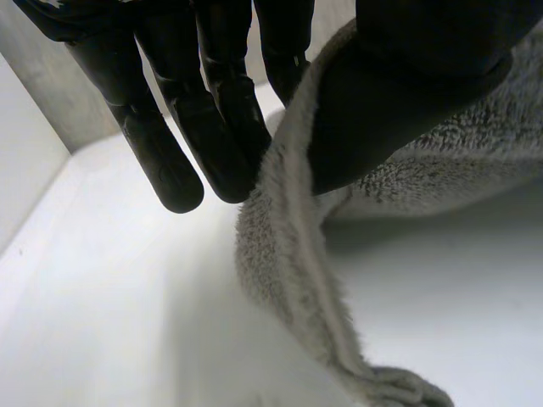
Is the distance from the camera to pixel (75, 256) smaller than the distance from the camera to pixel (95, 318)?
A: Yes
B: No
B
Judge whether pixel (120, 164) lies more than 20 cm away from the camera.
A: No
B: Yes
B
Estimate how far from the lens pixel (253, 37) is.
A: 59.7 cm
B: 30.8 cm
A
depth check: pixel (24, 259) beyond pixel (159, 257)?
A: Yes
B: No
A
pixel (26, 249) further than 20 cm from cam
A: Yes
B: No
A
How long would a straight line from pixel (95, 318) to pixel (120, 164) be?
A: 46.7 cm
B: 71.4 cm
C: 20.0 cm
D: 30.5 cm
D
